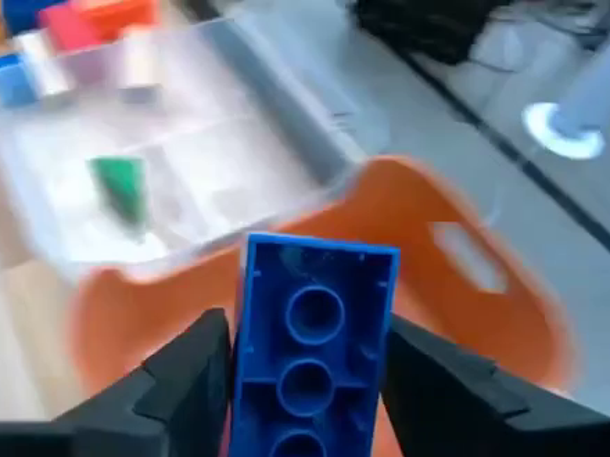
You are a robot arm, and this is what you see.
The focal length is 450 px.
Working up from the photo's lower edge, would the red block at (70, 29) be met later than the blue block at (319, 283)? Yes.
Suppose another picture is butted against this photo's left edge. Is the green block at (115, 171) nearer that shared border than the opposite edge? Yes.
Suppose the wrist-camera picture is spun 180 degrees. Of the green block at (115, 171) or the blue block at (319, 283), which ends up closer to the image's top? The blue block.
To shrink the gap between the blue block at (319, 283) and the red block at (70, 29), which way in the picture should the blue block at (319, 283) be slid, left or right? Left.
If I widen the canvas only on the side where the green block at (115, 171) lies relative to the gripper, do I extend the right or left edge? Left.
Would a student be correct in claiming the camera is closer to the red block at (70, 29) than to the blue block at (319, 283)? No.
